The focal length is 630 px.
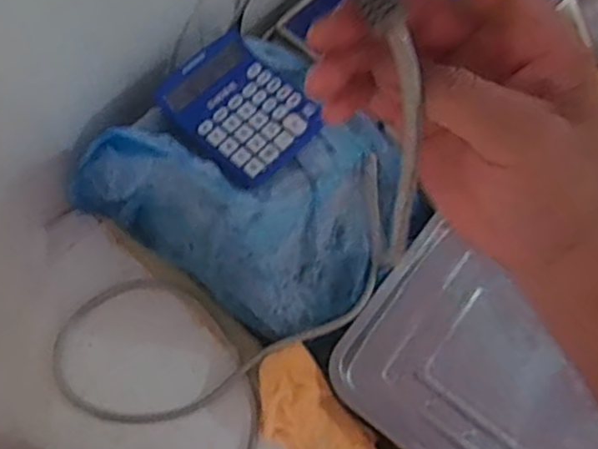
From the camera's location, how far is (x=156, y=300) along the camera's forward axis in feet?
2.290

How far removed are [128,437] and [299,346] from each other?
19.9cm

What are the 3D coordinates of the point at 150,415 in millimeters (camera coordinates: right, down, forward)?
(-159, 199, 644)

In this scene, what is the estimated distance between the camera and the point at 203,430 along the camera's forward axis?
648 millimetres

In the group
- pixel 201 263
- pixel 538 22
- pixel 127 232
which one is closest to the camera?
pixel 538 22

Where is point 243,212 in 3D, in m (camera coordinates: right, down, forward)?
(-0.056, -0.012, 0.591)

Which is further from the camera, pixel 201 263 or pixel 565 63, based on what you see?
pixel 201 263

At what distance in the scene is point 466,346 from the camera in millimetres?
689

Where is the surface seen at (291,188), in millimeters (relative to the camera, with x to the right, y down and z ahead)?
(-12, -37, 639)

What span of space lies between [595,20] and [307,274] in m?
0.585

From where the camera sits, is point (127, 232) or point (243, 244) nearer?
point (243, 244)

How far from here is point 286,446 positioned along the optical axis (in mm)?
642

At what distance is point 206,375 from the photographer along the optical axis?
0.662 metres

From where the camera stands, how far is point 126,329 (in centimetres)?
68.0

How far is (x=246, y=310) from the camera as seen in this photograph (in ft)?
2.151

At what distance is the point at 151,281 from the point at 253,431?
0.654ft

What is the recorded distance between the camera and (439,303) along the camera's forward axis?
27.14 inches

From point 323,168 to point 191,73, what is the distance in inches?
6.73

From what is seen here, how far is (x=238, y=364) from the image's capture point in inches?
26.57

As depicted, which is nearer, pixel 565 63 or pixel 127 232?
pixel 565 63

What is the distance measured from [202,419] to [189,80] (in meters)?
0.355

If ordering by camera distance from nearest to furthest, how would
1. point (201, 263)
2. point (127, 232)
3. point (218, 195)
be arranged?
point (218, 195) < point (201, 263) < point (127, 232)

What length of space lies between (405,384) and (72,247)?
401mm
